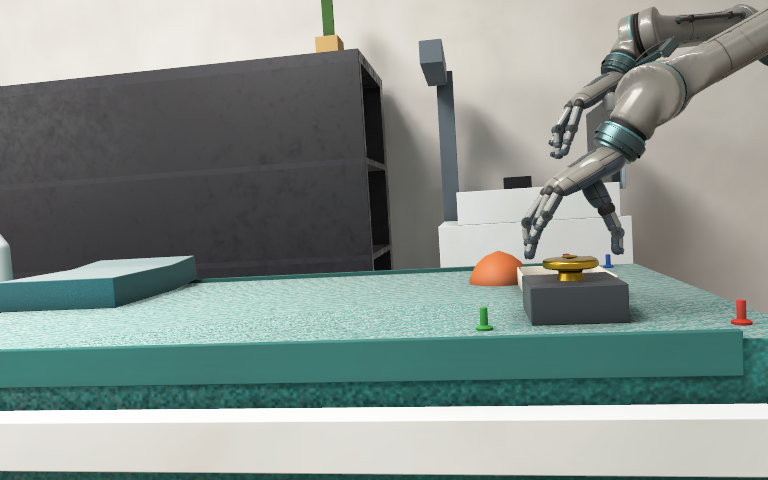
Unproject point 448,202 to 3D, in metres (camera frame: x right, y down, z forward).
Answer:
(0.240, -0.139, 2.142)

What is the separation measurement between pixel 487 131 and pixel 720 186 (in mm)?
900

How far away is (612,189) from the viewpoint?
167.3 cm

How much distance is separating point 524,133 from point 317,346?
1801 millimetres

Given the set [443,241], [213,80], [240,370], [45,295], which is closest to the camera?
[240,370]

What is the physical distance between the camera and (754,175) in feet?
7.103

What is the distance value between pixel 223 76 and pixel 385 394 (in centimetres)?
148.6

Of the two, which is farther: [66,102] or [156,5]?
[156,5]

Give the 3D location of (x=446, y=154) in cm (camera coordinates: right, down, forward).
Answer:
(23.1, -31.6, 213.1)

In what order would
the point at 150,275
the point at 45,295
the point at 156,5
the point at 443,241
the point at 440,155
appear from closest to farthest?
the point at 45,295 → the point at 150,275 → the point at 443,241 → the point at 440,155 → the point at 156,5

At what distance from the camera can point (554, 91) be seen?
2.250 m

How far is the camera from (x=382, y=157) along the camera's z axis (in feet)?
7.341

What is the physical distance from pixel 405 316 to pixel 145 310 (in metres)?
0.520

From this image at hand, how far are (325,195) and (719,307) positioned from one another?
1.271 meters

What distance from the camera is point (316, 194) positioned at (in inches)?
73.06

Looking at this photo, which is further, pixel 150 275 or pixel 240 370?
pixel 150 275

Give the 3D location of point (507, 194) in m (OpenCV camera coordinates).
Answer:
(0.368, -0.136, 1.718)

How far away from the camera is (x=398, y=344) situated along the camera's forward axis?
2.194ft

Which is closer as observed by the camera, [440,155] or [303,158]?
[303,158]

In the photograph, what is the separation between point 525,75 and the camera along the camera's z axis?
2.262 metres

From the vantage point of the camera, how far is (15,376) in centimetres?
74.7

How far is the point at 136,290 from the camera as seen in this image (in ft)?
3.909

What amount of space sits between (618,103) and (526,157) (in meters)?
1.574
